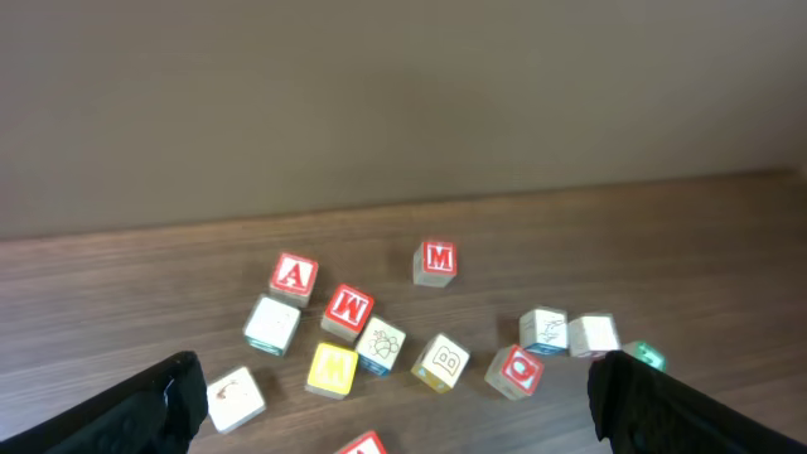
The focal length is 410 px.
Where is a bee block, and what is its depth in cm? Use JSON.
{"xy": [380, 344], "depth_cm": 30.5}
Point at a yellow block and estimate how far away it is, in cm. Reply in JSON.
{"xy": [334, 363], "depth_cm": 29.0}
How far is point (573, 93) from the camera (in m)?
0.33
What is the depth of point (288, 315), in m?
0.30
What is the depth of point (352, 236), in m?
0.38
